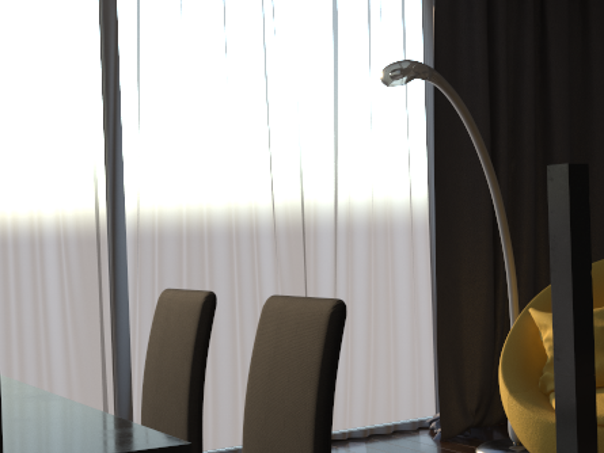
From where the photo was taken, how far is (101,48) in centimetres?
571

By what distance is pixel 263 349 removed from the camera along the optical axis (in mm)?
2649

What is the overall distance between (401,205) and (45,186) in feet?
6.41

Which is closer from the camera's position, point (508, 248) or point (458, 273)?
point (508, 248)

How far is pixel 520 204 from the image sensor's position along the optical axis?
6.59 metres

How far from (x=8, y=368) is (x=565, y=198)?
3.06m

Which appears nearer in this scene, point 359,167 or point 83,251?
point 83,251

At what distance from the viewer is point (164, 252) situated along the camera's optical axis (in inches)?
231

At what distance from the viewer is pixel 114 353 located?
5725 mm

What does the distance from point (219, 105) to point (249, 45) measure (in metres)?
0.38

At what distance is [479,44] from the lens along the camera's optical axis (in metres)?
6.36

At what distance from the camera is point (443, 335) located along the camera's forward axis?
20.4ft

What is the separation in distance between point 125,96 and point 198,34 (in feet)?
1.73

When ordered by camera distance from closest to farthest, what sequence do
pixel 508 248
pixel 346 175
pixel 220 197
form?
pixel 508 248
pixel 220 197
pixel 346 175

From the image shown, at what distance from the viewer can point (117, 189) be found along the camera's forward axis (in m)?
5.77

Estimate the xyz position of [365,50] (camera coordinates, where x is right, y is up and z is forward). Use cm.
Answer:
(35, 94, 643)

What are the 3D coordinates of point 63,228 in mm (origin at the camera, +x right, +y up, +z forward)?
(-1069, -11, 5622)

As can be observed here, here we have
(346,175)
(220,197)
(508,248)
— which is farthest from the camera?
(346,175)

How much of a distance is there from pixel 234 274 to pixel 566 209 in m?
3.01

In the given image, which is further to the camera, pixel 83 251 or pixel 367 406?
pixel 367 406

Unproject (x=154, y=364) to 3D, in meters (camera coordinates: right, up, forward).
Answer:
(-0.39, -0.37, 3.26)

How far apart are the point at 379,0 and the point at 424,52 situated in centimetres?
41

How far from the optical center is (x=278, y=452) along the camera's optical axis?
8.26ft
